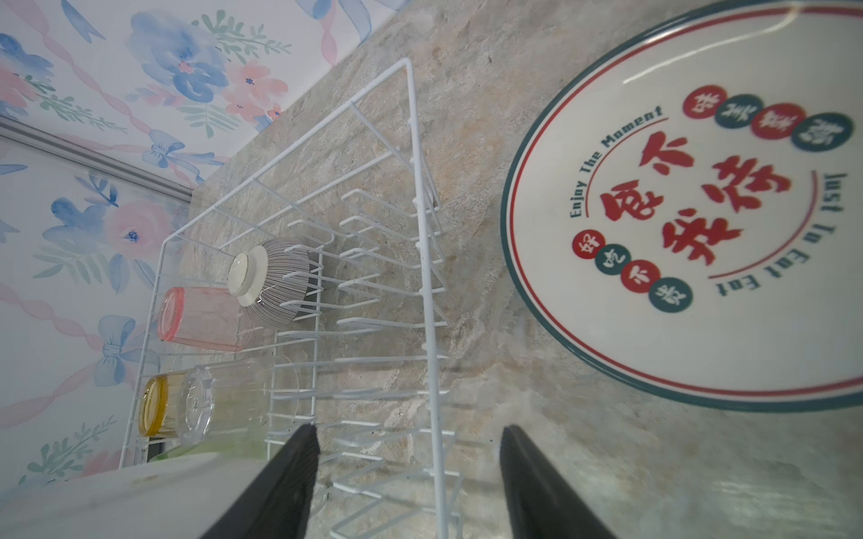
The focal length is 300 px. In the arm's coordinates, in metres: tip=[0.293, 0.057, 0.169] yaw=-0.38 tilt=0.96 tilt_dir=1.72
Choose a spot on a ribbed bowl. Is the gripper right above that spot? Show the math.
Ribbed bowl: pixel (275, 280)
Spot straight below the gripper: (534, 403)
Offset right in the picture ≈ -0.250 m
Offset up in the picture ≈ 0.117 m
Picture right, in the arm's axes = (cos(yaw), sin(yaw)) = (cos(-0.38), sin(-0.38)) = (0.929, -0.371)
Picture up, in the arm's axes = (-sin(yaw), cos(yaw)) = (0.371, 0.929)
Move = offset right * picture right + offset up * picture up = -0.250 * (0.929, -0.371) + 0.117 * (0.371, 0.929) = (-0.189, 0.201) m
Goal = tip + move = (0.293, 0.057) + (-0.189, 0.201) = (0.104, 0.258) m
Length of the move = sqrt((-0.189)^2 + 0.201^2) = 0.276 m
Lined up (within 0.02 m)? 0.276 >= 0.02, so no
